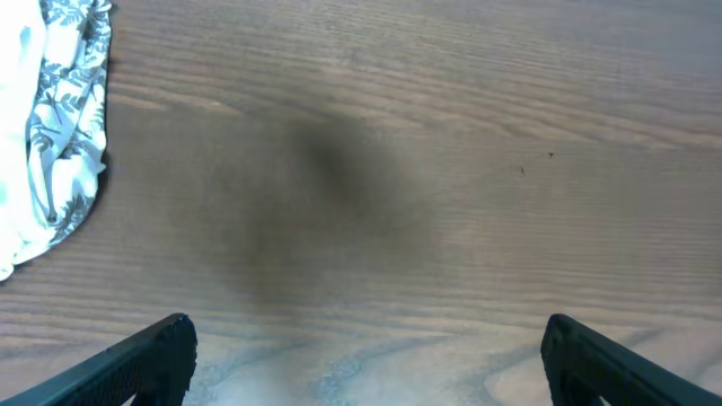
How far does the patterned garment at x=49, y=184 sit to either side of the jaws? left 19.8 cm
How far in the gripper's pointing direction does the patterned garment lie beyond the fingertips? about 14.0 cm
